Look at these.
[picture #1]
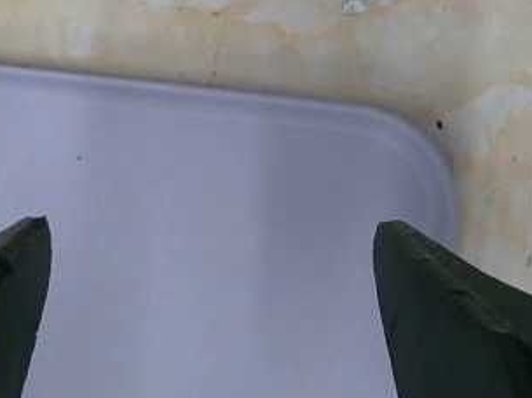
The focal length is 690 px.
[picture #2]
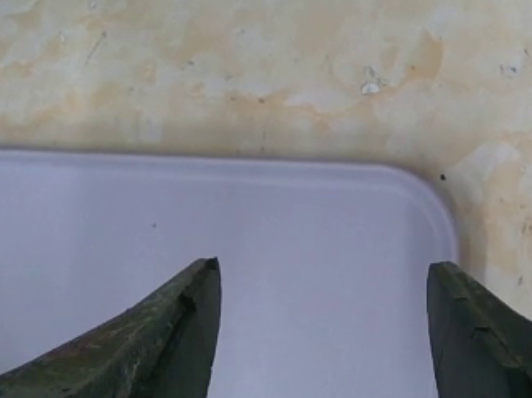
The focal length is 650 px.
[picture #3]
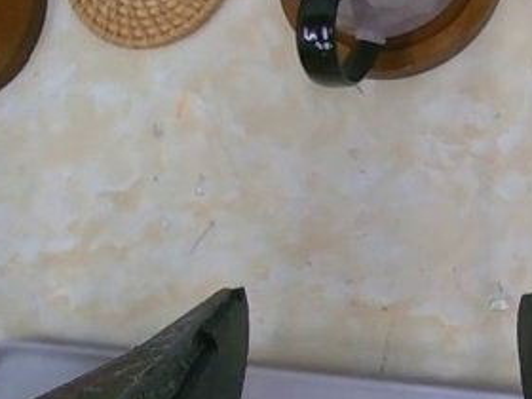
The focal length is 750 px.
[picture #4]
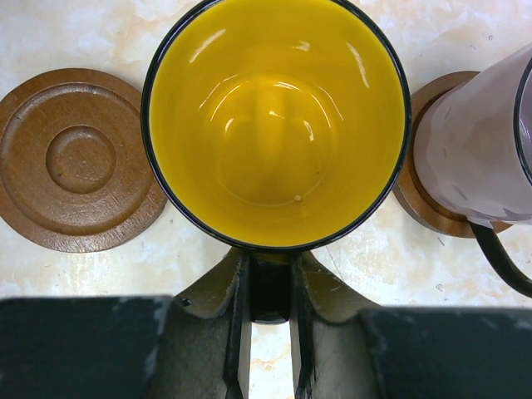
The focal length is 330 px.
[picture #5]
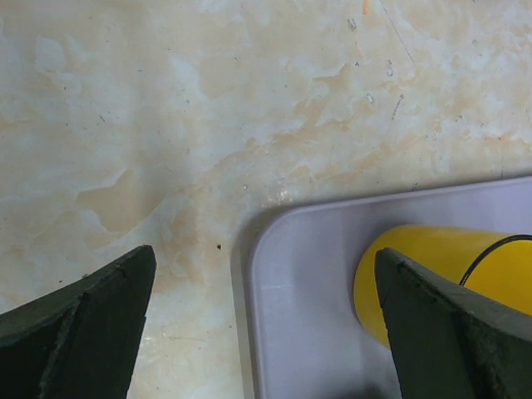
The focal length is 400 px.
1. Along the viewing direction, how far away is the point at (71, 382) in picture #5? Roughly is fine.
87 millimeters
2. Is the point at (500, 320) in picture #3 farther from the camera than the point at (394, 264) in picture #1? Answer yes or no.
yes
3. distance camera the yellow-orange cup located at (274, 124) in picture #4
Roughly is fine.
144 millimeters
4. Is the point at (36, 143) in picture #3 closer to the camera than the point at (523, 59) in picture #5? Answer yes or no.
no
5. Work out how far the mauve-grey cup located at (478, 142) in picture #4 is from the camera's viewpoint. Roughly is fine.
145 millimeters
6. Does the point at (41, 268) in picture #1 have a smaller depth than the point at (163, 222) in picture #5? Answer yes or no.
yes
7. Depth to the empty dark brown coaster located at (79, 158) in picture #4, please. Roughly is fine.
196 millimeters
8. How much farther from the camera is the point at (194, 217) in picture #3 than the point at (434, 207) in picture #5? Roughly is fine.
97 millimeters
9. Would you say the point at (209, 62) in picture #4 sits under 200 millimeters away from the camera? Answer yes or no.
yes
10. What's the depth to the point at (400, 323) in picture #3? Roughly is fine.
325 millimeters
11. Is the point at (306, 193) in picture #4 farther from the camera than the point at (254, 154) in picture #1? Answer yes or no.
no
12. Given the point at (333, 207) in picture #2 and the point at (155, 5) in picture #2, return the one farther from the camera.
the point at (155, 5) in picture #2
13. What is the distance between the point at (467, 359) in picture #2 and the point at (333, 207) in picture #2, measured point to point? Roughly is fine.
170 millimeters
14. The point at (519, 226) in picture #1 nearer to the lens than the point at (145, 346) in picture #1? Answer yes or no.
yes
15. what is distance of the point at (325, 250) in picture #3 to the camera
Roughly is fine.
344 millimeters
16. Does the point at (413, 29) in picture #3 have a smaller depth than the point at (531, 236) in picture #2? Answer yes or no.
no
